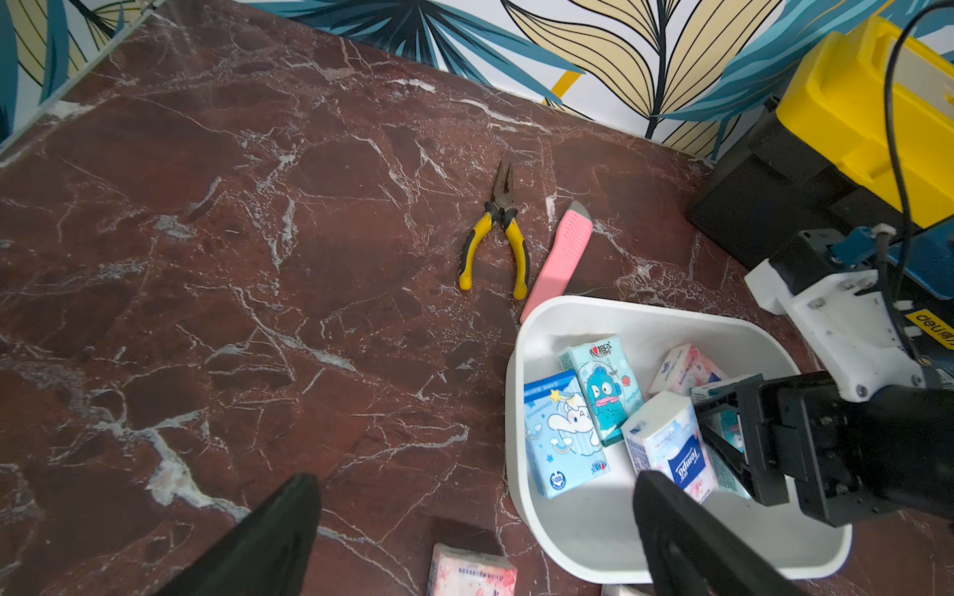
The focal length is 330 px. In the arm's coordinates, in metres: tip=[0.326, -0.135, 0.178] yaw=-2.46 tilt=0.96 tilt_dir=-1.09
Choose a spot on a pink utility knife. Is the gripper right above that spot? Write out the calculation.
Pink utility knife: pixel (574, 228)
Going straight down, the gripper lands at: (414, 479)
Gap right in the picture ≈ 0.145 m
Gap up in the picture ≈ 0.217 m
Picture right, in the arm's axes = (cos(yaw), sin(yaw)) = (cos(-2.46), sin(-2.46)) = (-0.777, -0.630)
Picture up, in the arm's axes = (-sin(yaw), cos(yaw)) = (0.630, -0.777)
Move = gap right * picture right + gap up * picture up = 0.145 * (-0.777, -0.630) + 0.217 * (0.630, -0.777) = (0.024, -0.260) m
New position = tip + move = (0.326, -0.135) + (0.024, -0.260) = (0.350, -0.395) m
Distance to move = sqrt(0.024^2 + (-0.260)^2) = 0.261 m
Lined up (within 0.02 m)? 0.261 >= 0.02, so no
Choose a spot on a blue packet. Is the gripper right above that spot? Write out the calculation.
Blue packet: pixel (564, 452)
Going straight down, the gripper lands at: (414, 479)
Gap right in the picture ≈ 0.101 m
Gap up in the picture ≈ 0.016 m
Picture right, in the arm's axes = (cos(yaw), sin(yaw)) = (cos(-2.46), sin(-2.46)) = (-0.777, -0.630)
Picture up, in the arm's axes = (-sin(yaw), cos(yaw)) = (0.630, -0.777)
Move = gap right * picture right + gap up * picture up = 0.101 * (-0.777, -0.630) + 0.016 * (0.630, -0.777) = (-0.068, -0.076) m
New position = tip + move = (0.326, -0.135) + (-0.068, -0.076) = (0.258, -0.211) m
Distance to move = sqrt((-0.068)^2 + (-0.076)^2) = 0.102 m
Lined up (within 0.02 m)? 0.102 >= 0.02, so no
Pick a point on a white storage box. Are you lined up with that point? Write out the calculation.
White storage box: pixel (581, 524)
Going straight down, the gripper lands at: (414, 479)
Gap right in the picture ≈ 0.122 m
Gap up in the picture ≈ -0.028 m
Picture right, in the arm's axes = (cos(yaw), sin(yaw)) = (cos(-2.46), sin(-2.46)) = (-0.777, -0.630)
Picture up, in the arm's axes = (-sin(yaw), cos(yaw)) = (0.630, -0.777)
Move = gap right * picture right + gap up * picture up = 0.122 * (-0.777, -0.630) + (-0.028) * (0.630, -0.777) = (-0.112, -0.055) m
New position = tip + move = (0.326, -0.135) + (-0.112, -0.055) = (0.214, -0.190) m
Distance to move = sqrt((-0.112)^2 + (-0.055)^2) = 0.125 m
Lined up (within 0.02 m)? 0.125 >= 0.02, so no
